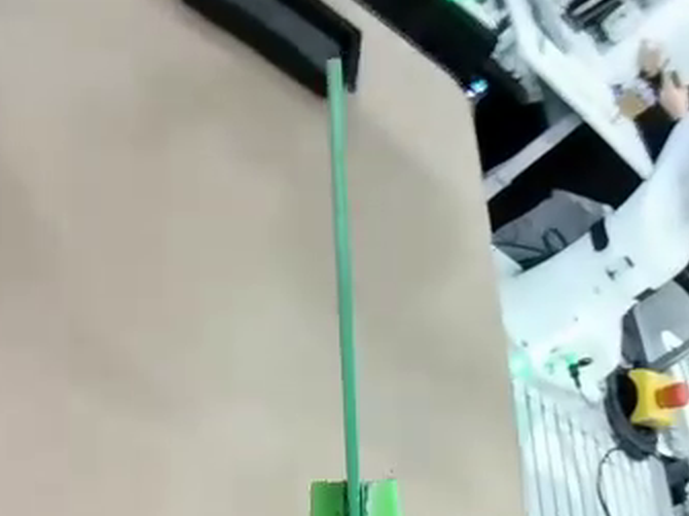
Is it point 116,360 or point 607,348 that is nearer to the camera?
point 116,360

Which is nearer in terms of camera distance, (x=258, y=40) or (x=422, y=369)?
(x=422, y=369)

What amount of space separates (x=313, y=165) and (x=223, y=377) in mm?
243

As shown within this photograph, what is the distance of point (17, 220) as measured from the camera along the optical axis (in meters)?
0.369

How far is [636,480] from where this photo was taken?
95.9 cm

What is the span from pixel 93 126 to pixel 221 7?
0.215 metres

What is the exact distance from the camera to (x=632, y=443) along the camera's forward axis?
99.8 centimetres

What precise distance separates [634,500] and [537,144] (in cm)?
131.9

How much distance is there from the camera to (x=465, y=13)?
1.810 metres

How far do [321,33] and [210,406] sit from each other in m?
0.471

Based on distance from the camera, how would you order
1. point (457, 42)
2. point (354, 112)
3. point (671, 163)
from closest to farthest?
point (354, 112) < point (671, 163) < point (457, 42)

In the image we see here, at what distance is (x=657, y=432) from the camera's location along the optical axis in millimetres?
1068

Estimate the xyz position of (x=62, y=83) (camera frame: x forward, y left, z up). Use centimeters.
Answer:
(45.5, 18.3, 11.6)

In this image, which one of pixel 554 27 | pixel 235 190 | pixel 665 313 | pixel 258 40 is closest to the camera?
pixel 235 190

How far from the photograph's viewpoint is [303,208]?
1.806 ft

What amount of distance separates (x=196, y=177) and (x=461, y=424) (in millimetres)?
253

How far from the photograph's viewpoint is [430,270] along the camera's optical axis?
0.617 metres

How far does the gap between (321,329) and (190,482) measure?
0.160 meters

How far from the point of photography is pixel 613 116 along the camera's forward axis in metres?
2.155

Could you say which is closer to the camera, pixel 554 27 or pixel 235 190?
pixel 235 190

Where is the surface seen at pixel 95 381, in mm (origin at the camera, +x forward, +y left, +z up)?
(345, 121, -58)

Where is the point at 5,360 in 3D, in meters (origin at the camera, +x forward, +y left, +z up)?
(0.318, 0.157, -0.045)

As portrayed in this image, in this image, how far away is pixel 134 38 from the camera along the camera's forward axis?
1.767 ft
